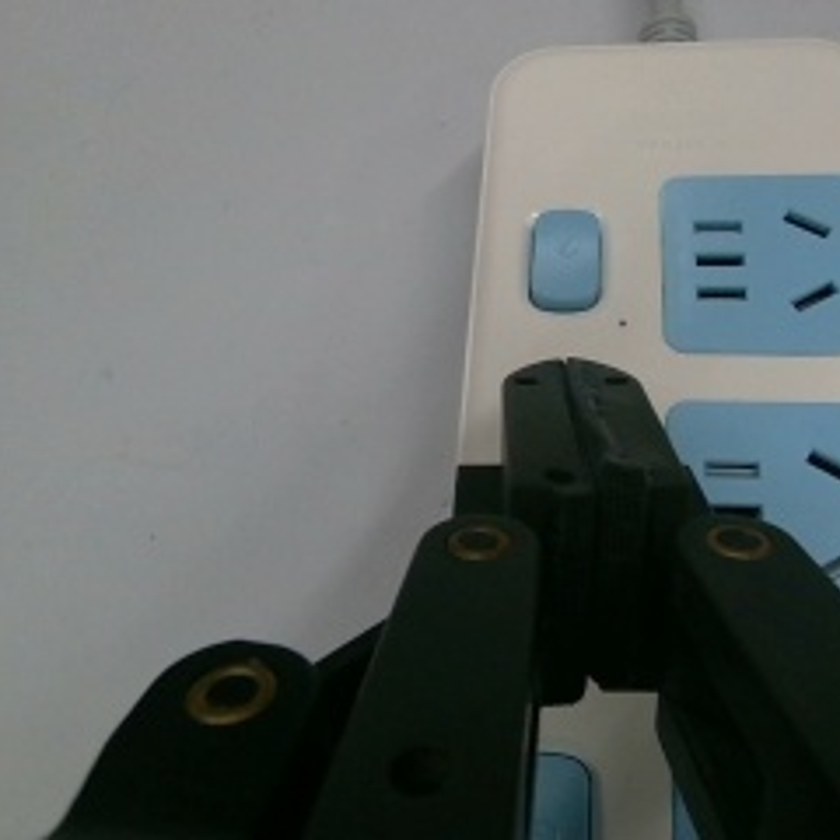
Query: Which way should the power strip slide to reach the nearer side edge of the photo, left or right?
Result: Right
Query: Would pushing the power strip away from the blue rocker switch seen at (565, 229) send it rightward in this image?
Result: Yes
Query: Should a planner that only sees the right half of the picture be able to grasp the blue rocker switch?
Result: Yes
